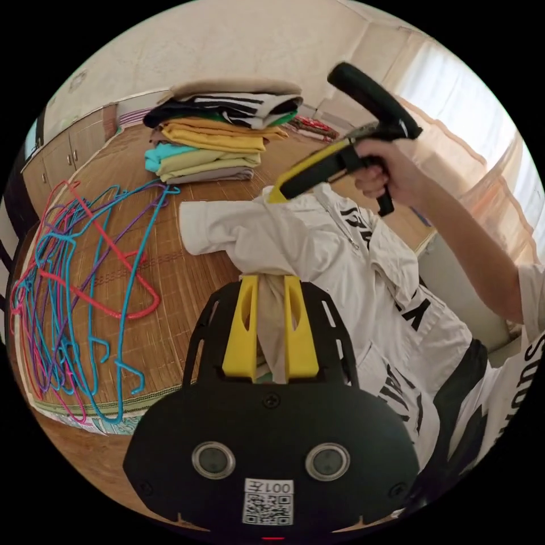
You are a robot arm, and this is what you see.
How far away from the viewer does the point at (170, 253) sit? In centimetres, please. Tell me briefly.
Its depth is about 23.1 centimeters.
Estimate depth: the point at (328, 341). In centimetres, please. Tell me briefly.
Roughly 7.3 centimeters from the viewpoint.
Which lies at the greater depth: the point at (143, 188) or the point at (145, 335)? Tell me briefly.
The point at (143, 188), it's more distant.
